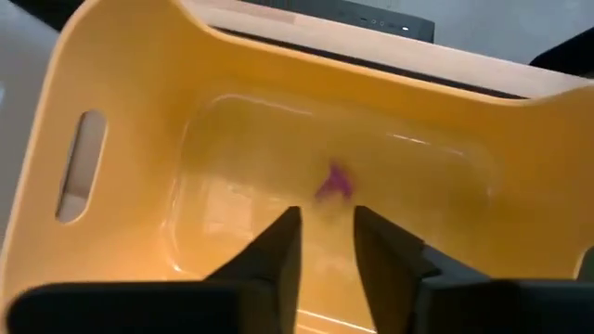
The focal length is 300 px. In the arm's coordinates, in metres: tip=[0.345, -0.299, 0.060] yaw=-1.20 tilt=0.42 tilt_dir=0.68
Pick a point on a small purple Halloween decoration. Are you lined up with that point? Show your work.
Small purple Halloween decoration: pixel (333, 181)
Going straight down, the gripper lands at: (336, 204)
Offset right in the image: about -0.002 m
Offset up in the image: about 0.012 m
Image right, in the arm's axes = (cos(yaw), sin(yaw)) = (cos(-1.20), sin(-1.20)) = (0.362, -0.932)
Image up, in the arm's axes = (-sin(yaw), cos(yaw)) = (0.932, 0.362)
Move = offset right * image right + offset up * image up = -0.002 * (0.362, -0.932) + 0.012 * (0.932, 0.362) = (0.010, 0.006) m
New position = tip + move = (0.345, -0.299) + (0.010, 0.006) = (0.355, -0.293) m
Distance to move = sqrt(0.010^2 + 0.006^2) = 0.012 m
Lined up (within 0.02 m)? 0.012 < 0.02, so yes
